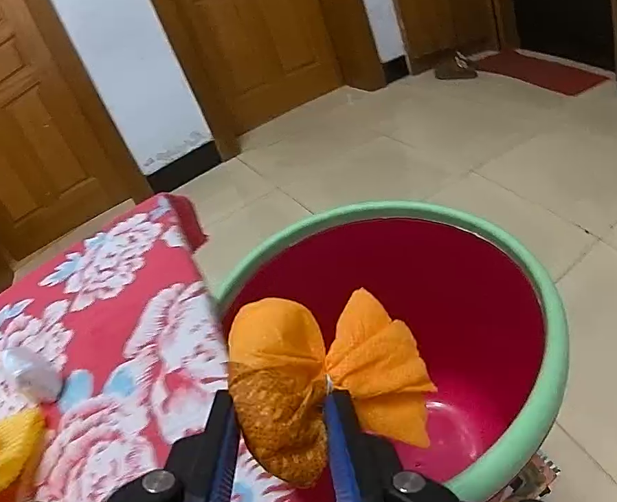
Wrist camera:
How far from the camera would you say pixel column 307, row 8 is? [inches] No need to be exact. 79 in
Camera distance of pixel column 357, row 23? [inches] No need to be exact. 76 in
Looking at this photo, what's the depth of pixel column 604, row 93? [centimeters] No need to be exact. 154 cm
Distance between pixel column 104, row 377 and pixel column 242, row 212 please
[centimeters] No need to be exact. 128 cm
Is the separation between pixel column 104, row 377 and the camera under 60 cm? Yes
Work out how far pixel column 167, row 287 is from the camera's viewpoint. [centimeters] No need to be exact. 31 cm
